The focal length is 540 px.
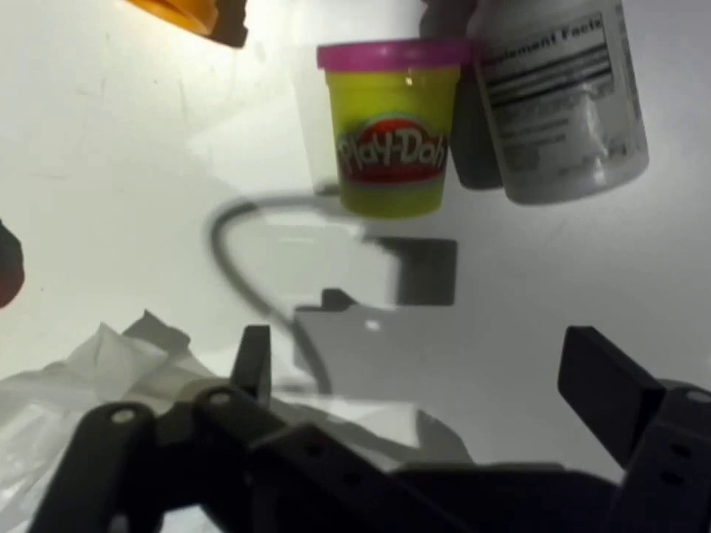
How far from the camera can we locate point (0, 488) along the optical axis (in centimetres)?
22.0

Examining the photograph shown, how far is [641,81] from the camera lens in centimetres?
21.7

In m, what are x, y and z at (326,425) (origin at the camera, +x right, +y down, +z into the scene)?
(-0.014, 0.077, 0.263)

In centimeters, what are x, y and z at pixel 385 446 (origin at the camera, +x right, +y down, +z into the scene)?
(1.4, 8.8, 26.7)

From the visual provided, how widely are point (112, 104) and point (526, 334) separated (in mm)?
203

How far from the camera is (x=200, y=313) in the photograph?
244 millimetres

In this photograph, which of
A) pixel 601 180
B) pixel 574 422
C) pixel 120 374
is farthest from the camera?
pixel 574 422

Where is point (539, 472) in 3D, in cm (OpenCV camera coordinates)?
(3.2, 3.6, 9.8)

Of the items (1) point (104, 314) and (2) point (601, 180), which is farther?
(1) point (104, 314)

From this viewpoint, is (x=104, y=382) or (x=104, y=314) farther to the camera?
(x=104, y=314)

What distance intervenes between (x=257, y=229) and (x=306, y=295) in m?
0.037

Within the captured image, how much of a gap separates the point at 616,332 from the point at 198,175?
19.5cm

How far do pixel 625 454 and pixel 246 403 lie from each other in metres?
0.090

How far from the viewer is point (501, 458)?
0.269 metres

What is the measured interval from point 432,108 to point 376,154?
0.022 m

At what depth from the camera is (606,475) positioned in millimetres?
272

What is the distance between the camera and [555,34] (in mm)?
168

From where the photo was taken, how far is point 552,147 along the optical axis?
181 millimetres

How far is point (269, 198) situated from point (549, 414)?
164 mm

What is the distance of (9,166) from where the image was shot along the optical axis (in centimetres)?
22.2

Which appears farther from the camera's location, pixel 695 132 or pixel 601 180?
pixel 695 132

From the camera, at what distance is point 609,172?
18.1 centimetres

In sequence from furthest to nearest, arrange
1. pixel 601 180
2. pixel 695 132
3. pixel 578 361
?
1. pixel 695 132
2. pixel 601 180
3. pixel 578 361
